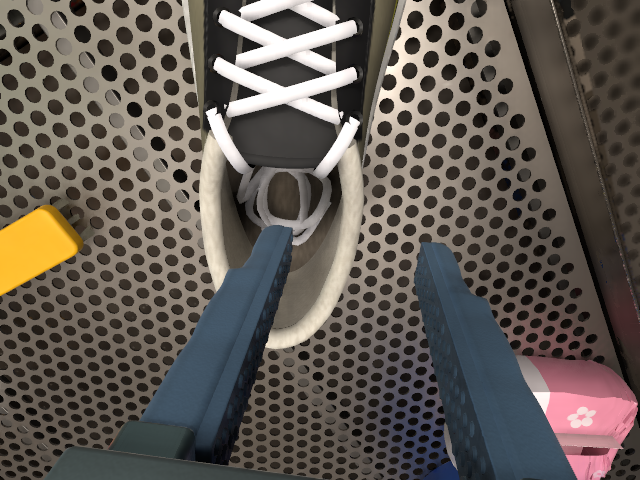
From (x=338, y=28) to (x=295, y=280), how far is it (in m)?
0.140

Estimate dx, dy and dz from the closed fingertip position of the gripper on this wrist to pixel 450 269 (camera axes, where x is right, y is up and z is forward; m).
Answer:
(0.029, -0.004, -0.025)

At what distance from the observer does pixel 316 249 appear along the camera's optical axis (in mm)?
259

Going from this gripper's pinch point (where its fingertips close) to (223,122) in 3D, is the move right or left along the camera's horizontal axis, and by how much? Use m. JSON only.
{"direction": "left", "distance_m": 0.048}

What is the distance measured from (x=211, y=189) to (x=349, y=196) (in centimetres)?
5.6

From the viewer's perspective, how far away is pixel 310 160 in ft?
0.548

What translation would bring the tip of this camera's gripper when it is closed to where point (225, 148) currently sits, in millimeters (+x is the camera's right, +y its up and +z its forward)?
(-47, 39, -6)

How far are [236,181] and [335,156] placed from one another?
94 millimetres

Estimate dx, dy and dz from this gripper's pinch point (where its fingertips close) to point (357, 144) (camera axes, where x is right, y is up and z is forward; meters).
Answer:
(0.002, 0.043, 0.007)

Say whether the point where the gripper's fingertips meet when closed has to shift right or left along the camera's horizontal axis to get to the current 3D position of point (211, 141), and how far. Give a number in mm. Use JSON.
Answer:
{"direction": "left", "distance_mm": 53}

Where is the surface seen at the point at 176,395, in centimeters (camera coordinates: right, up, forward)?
(-2.7, -2.9, 8.3)

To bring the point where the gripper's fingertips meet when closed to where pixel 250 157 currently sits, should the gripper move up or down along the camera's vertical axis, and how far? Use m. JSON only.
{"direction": "up", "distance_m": 0.036}

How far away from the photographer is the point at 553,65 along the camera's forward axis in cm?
21.8

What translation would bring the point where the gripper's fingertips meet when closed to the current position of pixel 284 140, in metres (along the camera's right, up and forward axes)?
(-0.026, 0.042, -0.004)

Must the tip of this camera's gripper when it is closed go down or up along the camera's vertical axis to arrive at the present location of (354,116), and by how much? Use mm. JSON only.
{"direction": "up", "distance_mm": 52}

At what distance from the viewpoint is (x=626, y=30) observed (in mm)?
160

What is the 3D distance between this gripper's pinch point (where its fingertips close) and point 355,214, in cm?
2.5

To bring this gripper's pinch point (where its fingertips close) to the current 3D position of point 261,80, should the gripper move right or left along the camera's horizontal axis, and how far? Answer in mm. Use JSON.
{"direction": "left", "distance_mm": 33}

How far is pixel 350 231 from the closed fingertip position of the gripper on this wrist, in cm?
2.5

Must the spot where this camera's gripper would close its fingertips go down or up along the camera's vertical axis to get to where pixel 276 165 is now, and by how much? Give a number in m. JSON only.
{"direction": "up", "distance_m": 0.033}
